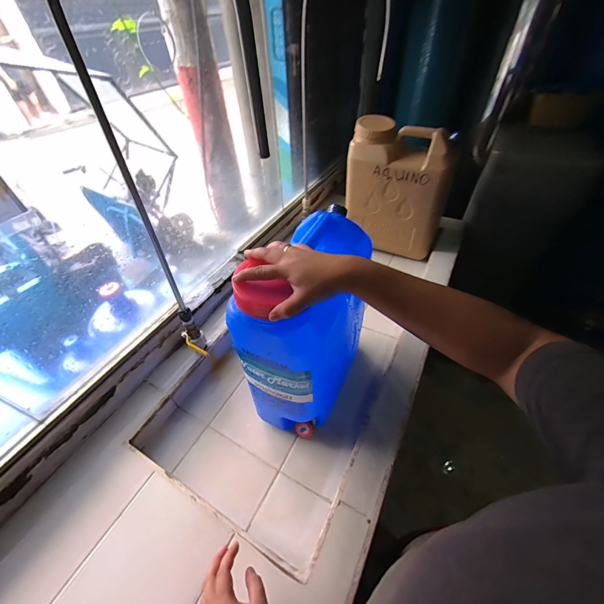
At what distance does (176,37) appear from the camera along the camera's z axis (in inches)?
61.06

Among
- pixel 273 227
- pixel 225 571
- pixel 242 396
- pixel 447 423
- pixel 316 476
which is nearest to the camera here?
pixel 225 571

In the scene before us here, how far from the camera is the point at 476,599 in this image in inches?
7.97

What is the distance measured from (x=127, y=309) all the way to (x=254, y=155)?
1482 millimetres

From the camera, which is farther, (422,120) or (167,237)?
(167,237)

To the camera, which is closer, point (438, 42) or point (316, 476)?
point (316, 476)

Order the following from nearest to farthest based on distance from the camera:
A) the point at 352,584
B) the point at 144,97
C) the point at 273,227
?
the point at 352,584, the point at 273,227, the point at 144,97

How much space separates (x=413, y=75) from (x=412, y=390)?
127.5 cm

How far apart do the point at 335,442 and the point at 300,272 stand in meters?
0.46

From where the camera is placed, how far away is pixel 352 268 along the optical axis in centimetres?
35.0

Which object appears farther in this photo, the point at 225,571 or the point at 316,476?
the point at 316,476

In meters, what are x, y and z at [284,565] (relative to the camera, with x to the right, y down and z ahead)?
(-0.028, 0.428, 0.471)

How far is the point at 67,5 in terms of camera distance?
1.46 meters

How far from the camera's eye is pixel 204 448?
0.66m

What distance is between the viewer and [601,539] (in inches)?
7.04

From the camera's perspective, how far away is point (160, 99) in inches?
70.76

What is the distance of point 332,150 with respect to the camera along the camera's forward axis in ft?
4.57

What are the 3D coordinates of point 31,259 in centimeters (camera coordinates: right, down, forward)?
(-148.2, -23.4, 158.7)

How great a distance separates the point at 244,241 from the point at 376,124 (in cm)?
53.7

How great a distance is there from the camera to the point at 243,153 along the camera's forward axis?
6.488ft

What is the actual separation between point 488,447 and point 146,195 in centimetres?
262.0

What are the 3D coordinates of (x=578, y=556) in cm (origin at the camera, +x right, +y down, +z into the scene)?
(17.4, 16.0, 18.2)

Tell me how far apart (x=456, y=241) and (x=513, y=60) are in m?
0.69
